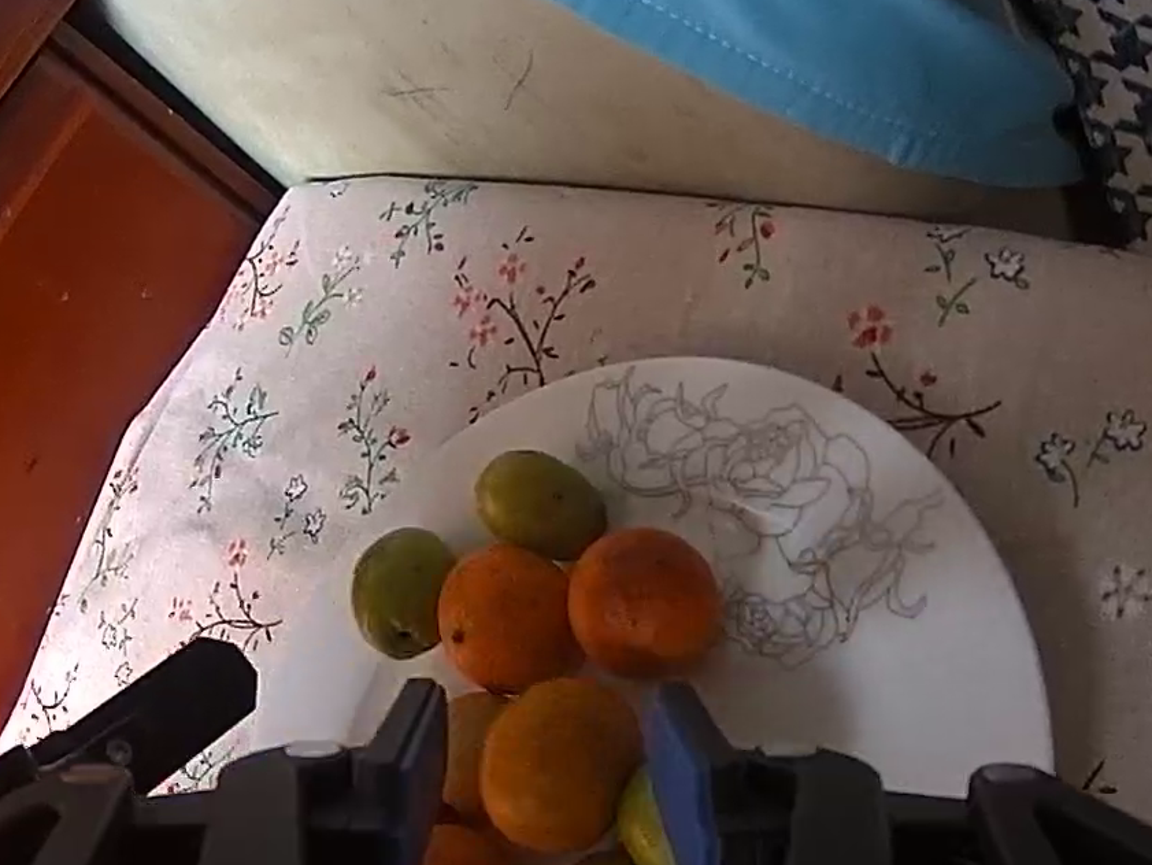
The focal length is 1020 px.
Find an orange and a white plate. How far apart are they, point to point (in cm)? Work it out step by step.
Orange: pixel (560, 761), depth ≈ 18.7 cm
White plate: pixel (896, 587), depth ≈ 18.5 cm
Offset in the image plane ≈ 7.2 cm
Depth offset = 18.7 − 18.5 = 0.2 cm
Distance = √(offset in the image plane² + depth offset²) = √(7.2² + 0.2²) = 7.2 cm
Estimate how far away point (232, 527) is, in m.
0.34
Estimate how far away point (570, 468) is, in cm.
23.5
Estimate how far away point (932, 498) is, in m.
0.18
